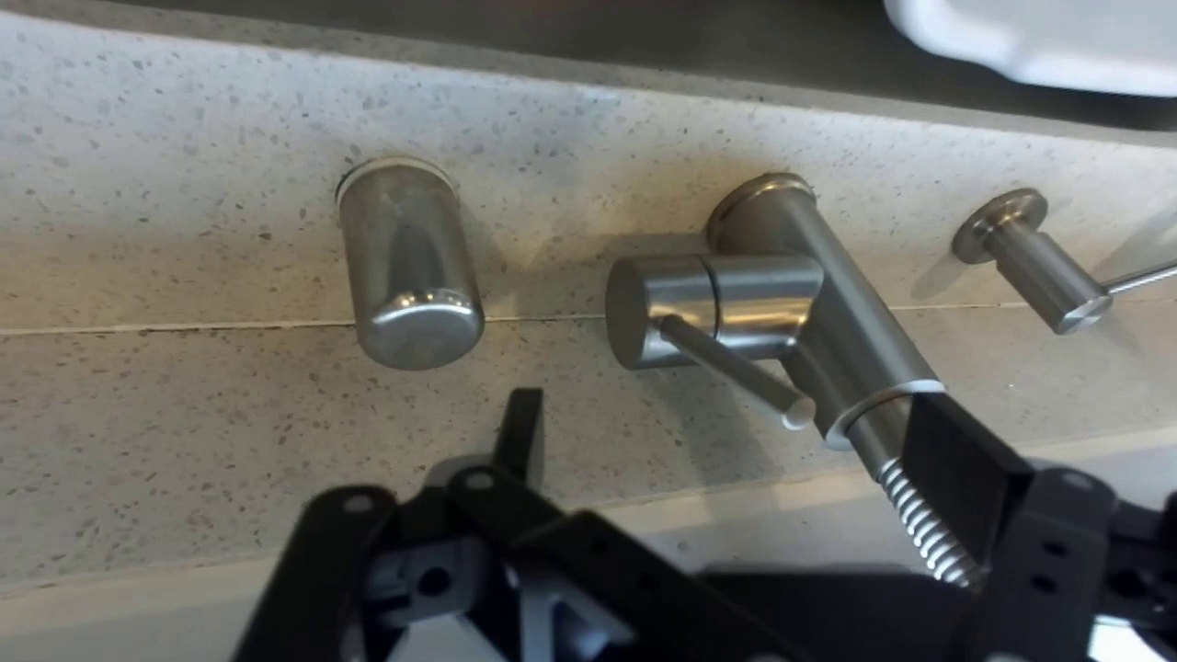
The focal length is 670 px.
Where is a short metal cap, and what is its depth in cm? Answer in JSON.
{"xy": [409, 276], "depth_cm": 22.0}
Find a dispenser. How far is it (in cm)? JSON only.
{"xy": [1040, 263], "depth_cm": 35.6}
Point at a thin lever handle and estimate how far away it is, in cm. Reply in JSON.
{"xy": [736, 366], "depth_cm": 20.7}
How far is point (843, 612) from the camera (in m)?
0.087
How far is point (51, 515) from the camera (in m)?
0.222
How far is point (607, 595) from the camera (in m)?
0.082
